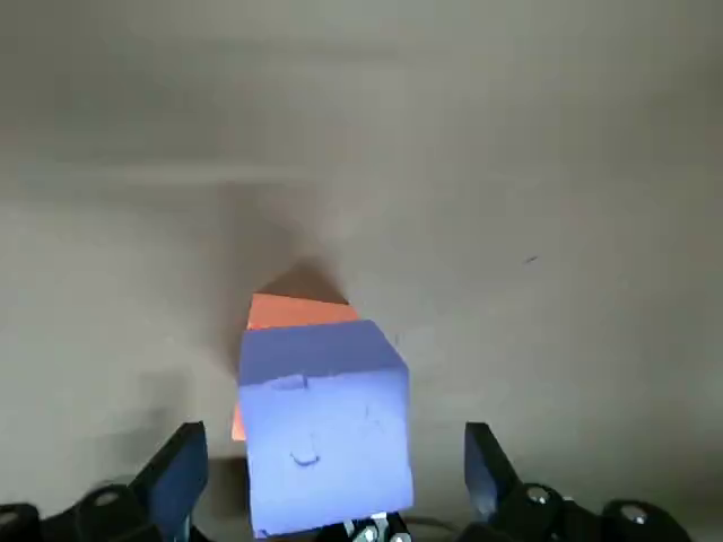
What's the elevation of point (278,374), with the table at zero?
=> About 116 mm.
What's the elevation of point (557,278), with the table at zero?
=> About 0 mm.
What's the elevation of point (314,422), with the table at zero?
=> About 124 mm.
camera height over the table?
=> About 258 mm.
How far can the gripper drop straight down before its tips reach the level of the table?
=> About 116 mm.
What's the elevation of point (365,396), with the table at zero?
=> About 124 mm.
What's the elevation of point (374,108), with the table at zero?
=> About 0 mm.
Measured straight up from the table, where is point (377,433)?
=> About 125 mm.
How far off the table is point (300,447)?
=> About 125 mm.
